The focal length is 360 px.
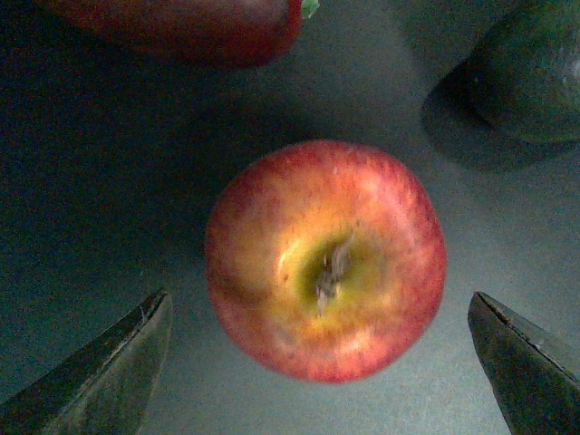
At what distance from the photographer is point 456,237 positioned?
16.6 centimetres

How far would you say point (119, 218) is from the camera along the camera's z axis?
0.523 ft

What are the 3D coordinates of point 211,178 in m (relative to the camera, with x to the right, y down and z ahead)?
(-0.035, -0.019, 0.162)

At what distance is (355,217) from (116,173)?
0.118 m

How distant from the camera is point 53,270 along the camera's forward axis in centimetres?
15.7

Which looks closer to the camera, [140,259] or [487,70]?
[487,70]

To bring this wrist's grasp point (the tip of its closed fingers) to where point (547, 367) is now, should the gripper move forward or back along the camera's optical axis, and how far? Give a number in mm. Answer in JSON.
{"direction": "back", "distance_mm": 28}

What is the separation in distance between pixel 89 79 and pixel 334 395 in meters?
0.178

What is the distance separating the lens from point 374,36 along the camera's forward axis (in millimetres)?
168

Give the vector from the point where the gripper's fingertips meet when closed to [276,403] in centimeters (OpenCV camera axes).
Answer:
(-1.4, 5.8, 5.8)

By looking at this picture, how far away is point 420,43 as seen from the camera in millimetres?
169

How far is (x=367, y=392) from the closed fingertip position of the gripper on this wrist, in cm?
8.6

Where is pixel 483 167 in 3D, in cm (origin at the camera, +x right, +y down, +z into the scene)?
(9.1, -2.6, 16.9)

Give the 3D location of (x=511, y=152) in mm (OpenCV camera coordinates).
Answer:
(105, -33, 170)

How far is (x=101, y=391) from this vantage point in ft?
0.225

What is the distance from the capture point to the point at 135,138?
0.160m

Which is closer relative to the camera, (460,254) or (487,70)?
(487,70)

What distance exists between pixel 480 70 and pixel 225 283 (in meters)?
0.126

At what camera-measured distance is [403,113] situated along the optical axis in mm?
167

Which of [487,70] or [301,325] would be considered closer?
[301,325]

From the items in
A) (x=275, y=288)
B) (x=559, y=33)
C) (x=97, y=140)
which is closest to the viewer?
(x=275, y=288)

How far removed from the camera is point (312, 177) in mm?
93

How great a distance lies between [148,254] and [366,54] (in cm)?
13.5

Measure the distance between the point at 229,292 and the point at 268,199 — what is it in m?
0.027

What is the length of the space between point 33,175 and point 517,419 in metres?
0.193

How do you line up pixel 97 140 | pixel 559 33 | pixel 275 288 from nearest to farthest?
pixel 275 288 < pixel 559 33 < pixel 97 140

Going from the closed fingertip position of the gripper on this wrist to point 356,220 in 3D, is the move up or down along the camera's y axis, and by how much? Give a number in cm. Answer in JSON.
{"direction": "up", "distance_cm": 2.3}
